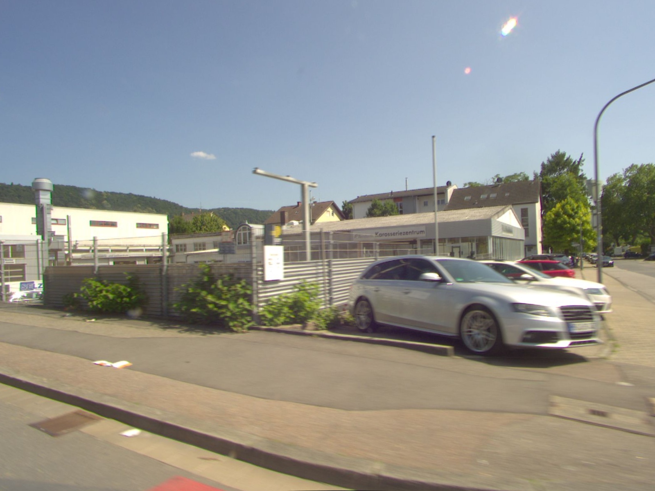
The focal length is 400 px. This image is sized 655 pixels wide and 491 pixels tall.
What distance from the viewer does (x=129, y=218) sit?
2727 inches

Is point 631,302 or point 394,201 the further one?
point 394,201

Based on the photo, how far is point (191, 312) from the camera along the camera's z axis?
753 centimetres

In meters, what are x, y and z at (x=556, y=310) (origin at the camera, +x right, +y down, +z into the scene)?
(2.78, 0.76, 4.80)

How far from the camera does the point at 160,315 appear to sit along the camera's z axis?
8333 mm

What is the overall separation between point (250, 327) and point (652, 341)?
7.04m

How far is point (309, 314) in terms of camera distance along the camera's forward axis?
7714 mm

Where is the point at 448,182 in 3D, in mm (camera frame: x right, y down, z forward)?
(21793, -10826, 71776)

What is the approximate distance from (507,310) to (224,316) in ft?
15.0

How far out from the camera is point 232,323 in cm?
672

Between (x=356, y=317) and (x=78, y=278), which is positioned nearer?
(x=356, y=317)

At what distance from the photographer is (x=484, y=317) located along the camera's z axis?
5199 millimetres

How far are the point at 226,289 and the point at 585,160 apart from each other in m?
90.0

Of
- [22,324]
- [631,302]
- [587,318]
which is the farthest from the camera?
[631,302]

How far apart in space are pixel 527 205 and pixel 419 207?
1780cm

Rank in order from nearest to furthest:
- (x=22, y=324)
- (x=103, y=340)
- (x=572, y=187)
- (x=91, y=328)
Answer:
(x=103, y=340)
(x=91, y=328)
(x=22, y=324)
(x=572, y=187)

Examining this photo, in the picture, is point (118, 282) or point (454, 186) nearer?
point (118, 282)

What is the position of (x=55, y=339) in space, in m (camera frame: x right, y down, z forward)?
(-4.77, 1.59, 7.13)

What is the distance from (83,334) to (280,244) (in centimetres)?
391

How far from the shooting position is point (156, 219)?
73691mm

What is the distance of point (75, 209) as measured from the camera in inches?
2442

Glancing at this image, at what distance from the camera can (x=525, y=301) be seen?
4.82 meters

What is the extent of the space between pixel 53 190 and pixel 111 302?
1315 inches
